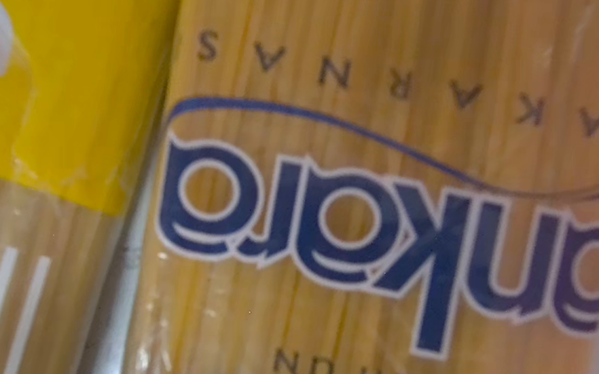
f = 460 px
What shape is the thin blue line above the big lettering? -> It is a curved, wavy line.
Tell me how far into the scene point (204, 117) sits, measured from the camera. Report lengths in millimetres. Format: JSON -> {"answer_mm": 70}
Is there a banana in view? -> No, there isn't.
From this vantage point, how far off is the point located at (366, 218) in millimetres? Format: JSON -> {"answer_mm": 69}
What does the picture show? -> A close-up of clear plastic packs of long, thin pasta, one with upside-down dark blue lettering and another partly yellow at the left.
